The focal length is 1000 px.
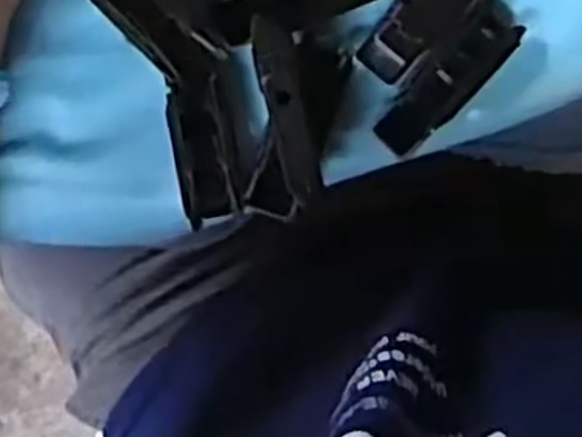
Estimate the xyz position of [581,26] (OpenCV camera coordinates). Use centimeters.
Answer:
(11.1, -7.4, 37.0)

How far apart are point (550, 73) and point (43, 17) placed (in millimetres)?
188

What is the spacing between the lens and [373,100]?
14.70 inches

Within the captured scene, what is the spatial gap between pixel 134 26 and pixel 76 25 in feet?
0.103

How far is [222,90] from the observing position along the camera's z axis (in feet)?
1.190

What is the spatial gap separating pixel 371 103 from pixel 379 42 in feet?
0.082

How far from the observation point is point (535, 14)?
1.210 feet

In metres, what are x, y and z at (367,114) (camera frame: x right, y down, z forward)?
(0.029, -0.039, 0.374)

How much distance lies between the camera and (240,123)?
14.46 inches

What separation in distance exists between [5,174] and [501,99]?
186 millimetres

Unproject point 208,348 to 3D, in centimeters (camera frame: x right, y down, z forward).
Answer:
(-4.6, 7.4, 58.4)

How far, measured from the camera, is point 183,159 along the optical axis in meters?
0.365

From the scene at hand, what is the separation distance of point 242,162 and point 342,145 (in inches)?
1.49

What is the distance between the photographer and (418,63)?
14.29 inches

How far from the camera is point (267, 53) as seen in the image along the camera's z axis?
1.111 ft

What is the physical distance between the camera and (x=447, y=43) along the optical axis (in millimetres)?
362

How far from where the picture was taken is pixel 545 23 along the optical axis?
0.369m
